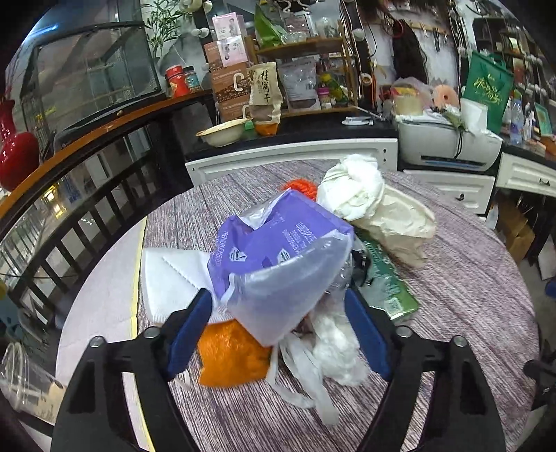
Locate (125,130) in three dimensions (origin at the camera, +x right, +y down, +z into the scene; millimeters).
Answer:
(-565, -378, 567)

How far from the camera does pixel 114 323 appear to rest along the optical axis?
22.5cm

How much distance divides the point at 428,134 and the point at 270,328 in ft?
2.143

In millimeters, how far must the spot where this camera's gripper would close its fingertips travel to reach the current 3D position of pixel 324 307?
40

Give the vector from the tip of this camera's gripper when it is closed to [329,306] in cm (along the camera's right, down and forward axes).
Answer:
(3.6, 1.6, 1.1)

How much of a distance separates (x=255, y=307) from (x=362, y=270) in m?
0.076

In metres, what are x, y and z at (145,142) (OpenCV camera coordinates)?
(-0.898, -0.609, 1.132)

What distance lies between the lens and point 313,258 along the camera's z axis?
0.357 feet

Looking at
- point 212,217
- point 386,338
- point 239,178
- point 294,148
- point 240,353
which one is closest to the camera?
point 386,338

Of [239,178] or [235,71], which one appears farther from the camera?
[235,71]

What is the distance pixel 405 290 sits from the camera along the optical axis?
0.142 m

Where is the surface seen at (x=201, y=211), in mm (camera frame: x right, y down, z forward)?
(-160, -46, 418)

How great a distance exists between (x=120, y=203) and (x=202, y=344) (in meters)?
1.287

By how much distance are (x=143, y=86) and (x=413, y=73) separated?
1.240 meters

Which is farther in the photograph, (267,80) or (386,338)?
(267,80)

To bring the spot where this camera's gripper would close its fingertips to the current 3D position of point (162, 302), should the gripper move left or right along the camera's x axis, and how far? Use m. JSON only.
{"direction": "left", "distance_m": 0.078}

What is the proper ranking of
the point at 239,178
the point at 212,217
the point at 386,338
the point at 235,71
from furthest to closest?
1. the point at 235,71
2. the point at 239,178
3. the point at 212,217
4. the point at 386,338

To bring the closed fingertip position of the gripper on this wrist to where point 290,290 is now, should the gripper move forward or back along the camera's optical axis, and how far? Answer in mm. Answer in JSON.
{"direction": "back", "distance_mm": 21}

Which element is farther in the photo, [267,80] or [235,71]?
[235,71]

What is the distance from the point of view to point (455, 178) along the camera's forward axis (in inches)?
20.86

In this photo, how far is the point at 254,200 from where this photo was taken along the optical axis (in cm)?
39.9

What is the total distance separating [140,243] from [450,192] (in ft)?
3.077

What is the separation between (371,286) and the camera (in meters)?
0.152

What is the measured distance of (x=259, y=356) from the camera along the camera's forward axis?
141 millimetres

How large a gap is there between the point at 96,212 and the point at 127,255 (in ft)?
2.868

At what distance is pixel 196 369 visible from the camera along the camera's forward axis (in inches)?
6.68

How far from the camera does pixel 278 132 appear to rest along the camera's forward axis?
66.4 cm
